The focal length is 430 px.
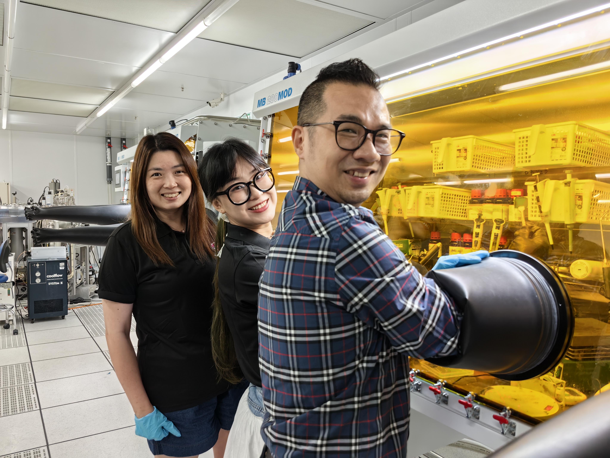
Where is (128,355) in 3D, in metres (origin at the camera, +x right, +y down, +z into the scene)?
(-0.72, 0.51, 1.72)

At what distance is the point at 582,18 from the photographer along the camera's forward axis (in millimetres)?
1135

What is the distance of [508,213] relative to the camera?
1551 mm

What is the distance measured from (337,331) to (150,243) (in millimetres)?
1062

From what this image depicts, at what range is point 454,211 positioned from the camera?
1764 millimetres

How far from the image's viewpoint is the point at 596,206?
1256mm

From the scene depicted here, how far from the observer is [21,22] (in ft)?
13.9

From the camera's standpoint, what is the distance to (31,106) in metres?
7.98

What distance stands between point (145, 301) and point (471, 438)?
1.29 m

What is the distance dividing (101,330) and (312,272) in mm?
5718

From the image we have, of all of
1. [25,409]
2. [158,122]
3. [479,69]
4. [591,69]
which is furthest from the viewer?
[158,122]

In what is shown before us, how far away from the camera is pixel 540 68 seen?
53.2 inches

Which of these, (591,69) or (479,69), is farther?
(479,69)

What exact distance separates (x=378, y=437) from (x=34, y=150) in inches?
476

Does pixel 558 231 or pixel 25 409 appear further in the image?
pixel 25 409

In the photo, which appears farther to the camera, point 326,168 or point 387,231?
point 387,231

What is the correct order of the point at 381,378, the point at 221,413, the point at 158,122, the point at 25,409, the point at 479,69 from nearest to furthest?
the point at 381,378 → the point at 479,69 → the point at 221,413 → the point at 25,409 → the point at 158,122

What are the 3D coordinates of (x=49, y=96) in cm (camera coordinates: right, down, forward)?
(-435, -224, 725)

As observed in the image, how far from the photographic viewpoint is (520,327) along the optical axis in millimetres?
923

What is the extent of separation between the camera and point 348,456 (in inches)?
36.4

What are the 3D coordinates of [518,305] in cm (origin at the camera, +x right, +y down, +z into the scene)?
(47, 17, 94)

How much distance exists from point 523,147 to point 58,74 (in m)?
6.38

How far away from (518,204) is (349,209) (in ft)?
2.97
